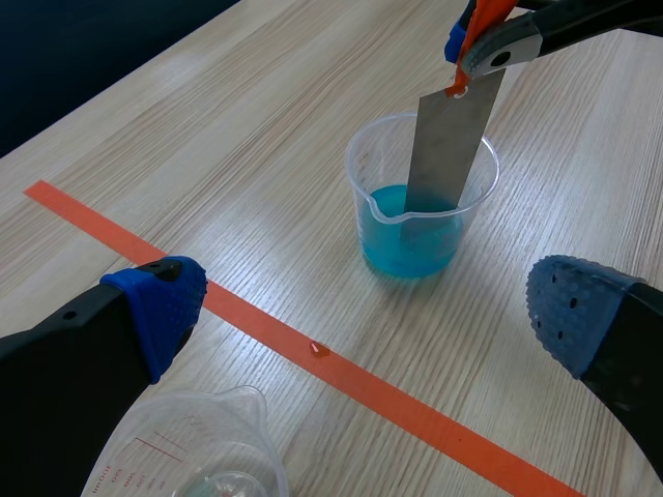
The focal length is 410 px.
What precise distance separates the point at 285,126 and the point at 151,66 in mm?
211

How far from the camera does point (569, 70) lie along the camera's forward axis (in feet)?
1.45

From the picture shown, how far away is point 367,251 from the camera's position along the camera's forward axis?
11.68 inches

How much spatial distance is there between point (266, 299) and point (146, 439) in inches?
5.04

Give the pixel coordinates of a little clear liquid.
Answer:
[202, 481]

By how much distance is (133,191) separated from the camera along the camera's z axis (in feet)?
1.20

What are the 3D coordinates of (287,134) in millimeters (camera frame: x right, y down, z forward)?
(-47, -121, 400)

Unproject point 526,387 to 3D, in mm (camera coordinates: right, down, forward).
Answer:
(120, 82, 253)

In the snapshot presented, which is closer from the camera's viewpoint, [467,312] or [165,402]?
[165,402]

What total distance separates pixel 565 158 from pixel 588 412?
0.741 feet

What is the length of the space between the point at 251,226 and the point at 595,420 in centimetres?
27.4

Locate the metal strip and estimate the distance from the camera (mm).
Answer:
(448, 140), 216 mm

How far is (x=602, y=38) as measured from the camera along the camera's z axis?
1.550 ft

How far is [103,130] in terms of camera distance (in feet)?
1.37

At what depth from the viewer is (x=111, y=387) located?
80 mm

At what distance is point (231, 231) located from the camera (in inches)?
13.15

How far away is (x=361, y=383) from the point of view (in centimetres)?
25.9

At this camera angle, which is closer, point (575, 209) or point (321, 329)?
point (321, 329)

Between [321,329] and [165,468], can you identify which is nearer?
[165,468]
